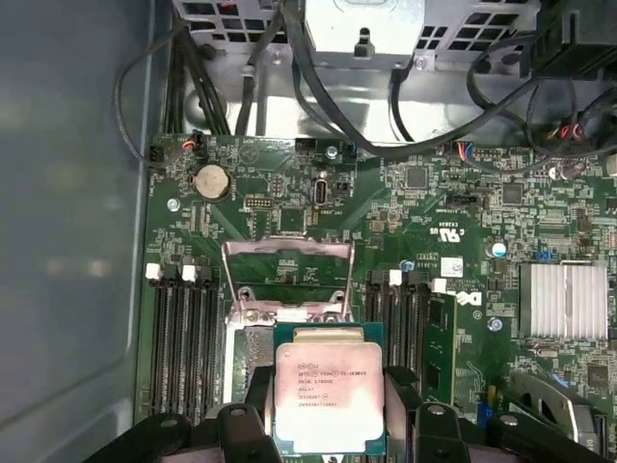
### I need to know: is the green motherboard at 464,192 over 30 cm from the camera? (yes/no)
No.

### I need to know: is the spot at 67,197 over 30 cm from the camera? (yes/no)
No.

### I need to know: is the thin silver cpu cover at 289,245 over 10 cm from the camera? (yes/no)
Yes.

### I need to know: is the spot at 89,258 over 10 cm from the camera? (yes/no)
Yes.

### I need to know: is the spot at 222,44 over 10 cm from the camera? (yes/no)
Yes.

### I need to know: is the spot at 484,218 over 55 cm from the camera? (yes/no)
No.

